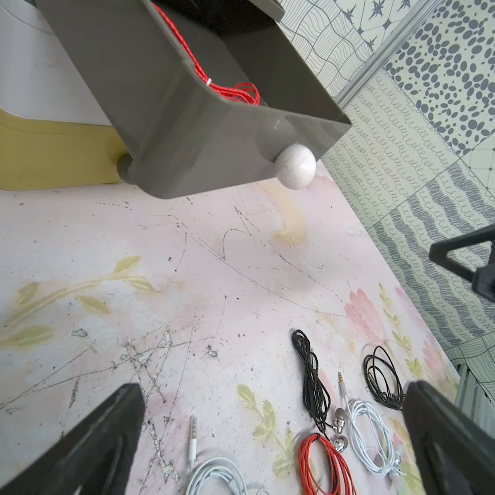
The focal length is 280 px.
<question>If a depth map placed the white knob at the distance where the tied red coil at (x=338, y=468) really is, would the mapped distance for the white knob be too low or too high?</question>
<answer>too high</answer>
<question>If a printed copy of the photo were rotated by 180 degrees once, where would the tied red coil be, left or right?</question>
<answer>left</answer>
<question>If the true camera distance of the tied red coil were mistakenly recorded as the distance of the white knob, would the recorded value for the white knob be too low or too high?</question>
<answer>too high</answer>
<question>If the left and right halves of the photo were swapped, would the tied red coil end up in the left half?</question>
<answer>yes</answer>
